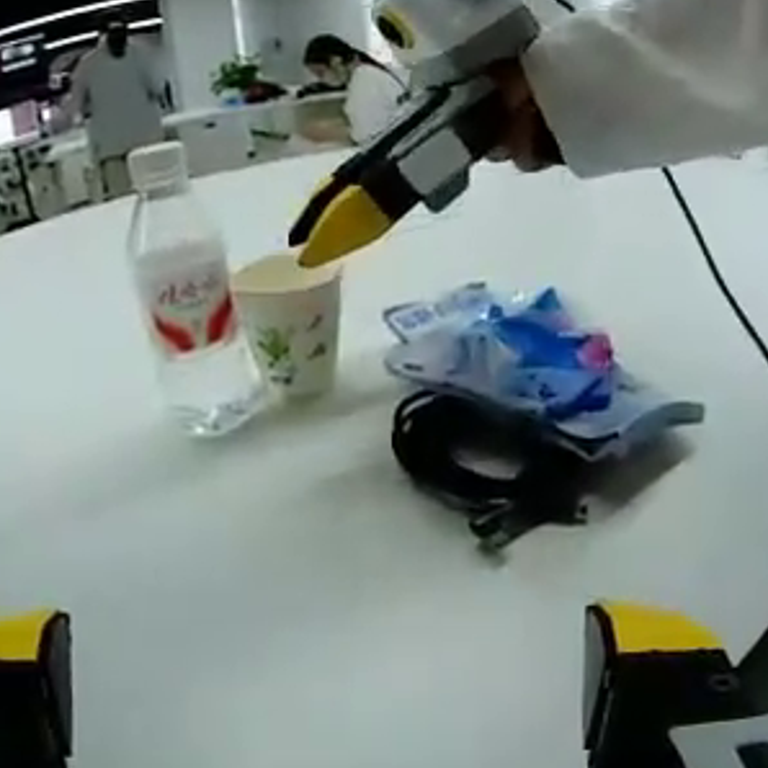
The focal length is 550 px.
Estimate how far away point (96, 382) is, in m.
0.420
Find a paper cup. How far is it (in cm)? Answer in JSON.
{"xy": [284, 300], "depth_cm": 32.2}
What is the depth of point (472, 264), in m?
0.545
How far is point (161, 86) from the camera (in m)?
2.660
